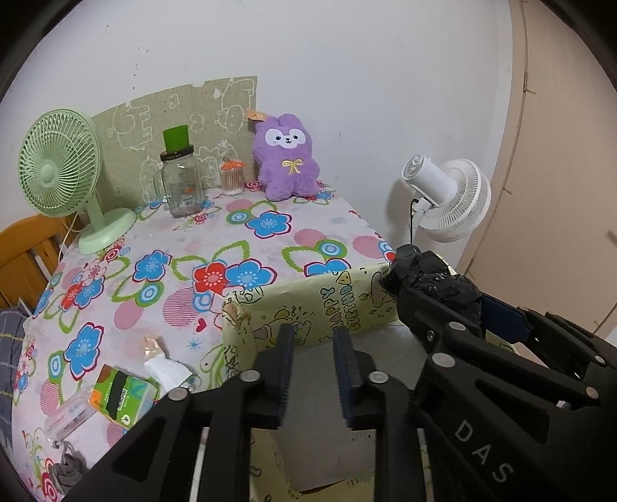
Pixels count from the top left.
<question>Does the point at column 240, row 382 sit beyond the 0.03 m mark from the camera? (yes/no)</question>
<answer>Yes</answer>
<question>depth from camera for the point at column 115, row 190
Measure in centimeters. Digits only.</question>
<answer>44.1</answer>
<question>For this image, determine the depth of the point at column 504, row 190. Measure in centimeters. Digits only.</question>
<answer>77.4</answer>
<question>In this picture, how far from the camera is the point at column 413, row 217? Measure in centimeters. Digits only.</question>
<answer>66.3</answer>
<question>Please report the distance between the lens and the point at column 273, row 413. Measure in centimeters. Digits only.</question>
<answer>6.6</answer>
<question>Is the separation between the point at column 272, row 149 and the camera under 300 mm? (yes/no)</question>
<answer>No</answer>
